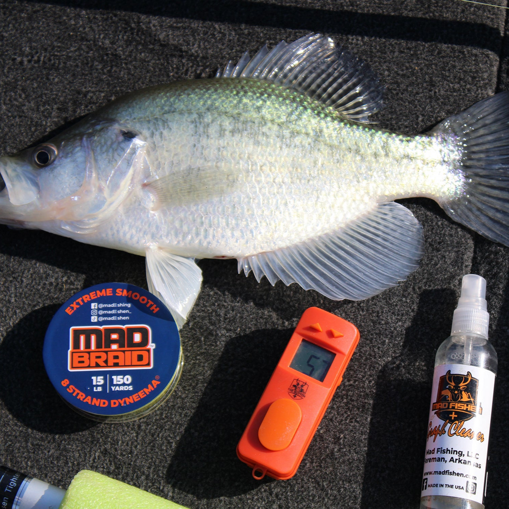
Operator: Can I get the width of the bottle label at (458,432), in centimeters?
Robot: Something like 3.1 centimeters.
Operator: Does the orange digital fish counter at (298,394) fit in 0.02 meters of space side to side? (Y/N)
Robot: N
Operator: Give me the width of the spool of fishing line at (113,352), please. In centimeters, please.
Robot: 7.3 centimeters, roughly.
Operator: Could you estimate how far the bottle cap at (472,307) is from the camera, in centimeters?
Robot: The bottle cap at (472,307) sits about 39.5 centimeters away.
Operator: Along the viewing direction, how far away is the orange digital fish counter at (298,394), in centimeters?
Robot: About 39.2 centimeters.
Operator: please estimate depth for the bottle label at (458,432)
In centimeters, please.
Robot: 38.2 centimeters or so.
